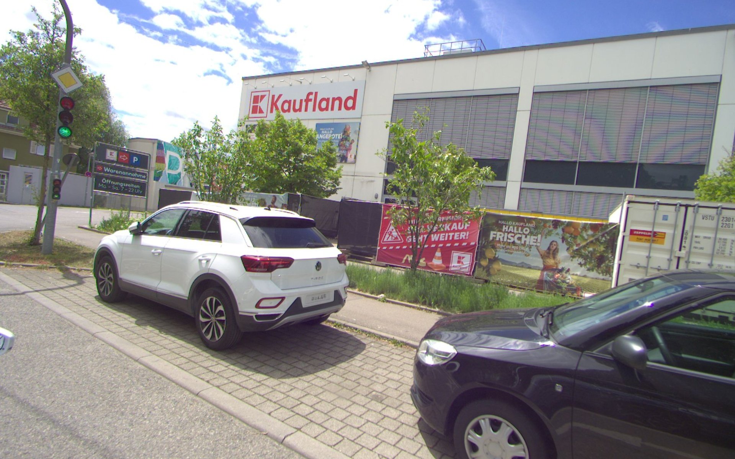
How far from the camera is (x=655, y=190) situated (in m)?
16.7

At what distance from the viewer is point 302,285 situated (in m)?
4.23

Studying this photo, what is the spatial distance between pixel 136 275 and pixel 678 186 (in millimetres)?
20324

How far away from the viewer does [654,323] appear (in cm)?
201

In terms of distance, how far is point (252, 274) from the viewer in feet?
12.7

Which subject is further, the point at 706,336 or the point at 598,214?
the point at 598,214

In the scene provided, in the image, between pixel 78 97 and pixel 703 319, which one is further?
pixel 78 97

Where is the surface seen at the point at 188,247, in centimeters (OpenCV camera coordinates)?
(-214, 9, 447)

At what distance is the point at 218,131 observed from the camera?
12189 millimetres

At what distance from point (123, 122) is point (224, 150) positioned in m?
58.7

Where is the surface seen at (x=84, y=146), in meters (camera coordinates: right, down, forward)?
(-7.16, -2.27, 9.52)

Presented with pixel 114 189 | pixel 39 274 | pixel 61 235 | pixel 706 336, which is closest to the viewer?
pixel 706 336

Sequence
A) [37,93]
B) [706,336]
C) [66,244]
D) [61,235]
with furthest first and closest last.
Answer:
[61,235] > [66,244] > [37,93] > [706,336]

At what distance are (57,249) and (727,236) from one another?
16036mm

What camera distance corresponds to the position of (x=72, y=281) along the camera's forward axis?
660cm

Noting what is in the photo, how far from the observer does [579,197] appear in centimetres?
1823

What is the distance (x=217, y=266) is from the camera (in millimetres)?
4086

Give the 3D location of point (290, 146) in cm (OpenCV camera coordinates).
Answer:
(-412, -473, 1986)

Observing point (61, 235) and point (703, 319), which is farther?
point (61, 235)

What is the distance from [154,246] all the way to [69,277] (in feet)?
11.3

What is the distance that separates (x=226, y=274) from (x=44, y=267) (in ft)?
18.6

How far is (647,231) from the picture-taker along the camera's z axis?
30.9ft

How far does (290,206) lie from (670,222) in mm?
13261
